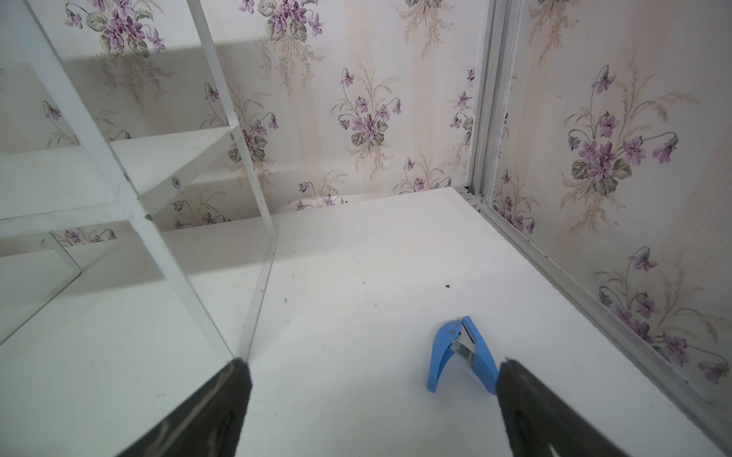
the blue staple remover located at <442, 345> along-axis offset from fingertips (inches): 3.6
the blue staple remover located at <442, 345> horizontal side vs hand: right
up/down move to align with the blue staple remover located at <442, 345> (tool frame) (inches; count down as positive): 3.6
